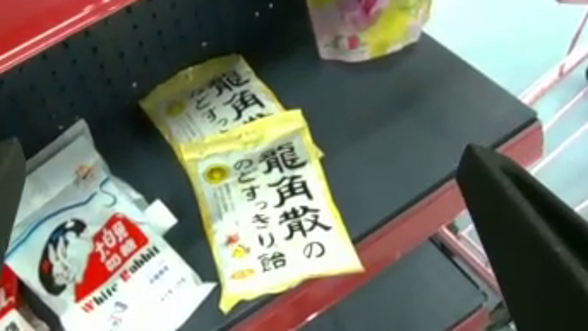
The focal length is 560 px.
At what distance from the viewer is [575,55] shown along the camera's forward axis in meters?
1.194

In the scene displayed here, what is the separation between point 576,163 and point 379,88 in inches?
26.22

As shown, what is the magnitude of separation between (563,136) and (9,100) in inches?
40.43

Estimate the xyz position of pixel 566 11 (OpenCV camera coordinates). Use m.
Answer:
(0.587, -0.338, 1.378)

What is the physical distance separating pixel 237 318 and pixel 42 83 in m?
0.312

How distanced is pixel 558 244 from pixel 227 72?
1.873 ft

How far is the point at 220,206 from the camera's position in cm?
54.5

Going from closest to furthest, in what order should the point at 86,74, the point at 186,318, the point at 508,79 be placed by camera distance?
the point at 186,318 < the point at 86,74 < the point at 508,79

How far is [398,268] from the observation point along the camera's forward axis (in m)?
0.939

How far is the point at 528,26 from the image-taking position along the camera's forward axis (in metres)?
1.350

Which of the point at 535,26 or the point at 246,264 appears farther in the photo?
the point at 535,26

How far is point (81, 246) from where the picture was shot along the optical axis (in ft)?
1.644

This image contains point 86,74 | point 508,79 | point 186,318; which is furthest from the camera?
point 508,79

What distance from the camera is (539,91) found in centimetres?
117.5

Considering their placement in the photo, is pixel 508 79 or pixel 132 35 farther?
pixel 508 79

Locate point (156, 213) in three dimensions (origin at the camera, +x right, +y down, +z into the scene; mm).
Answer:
(-135, 47, 538)

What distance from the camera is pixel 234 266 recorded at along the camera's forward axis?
0.510 m

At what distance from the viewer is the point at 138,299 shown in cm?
49.0

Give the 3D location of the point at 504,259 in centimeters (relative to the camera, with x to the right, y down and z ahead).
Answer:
(4.1, 1.9, 12.0)

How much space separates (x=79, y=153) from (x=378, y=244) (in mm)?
306

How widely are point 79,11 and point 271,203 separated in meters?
0.381

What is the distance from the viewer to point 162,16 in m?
0.608

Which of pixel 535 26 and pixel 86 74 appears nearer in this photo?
pixel 86 74
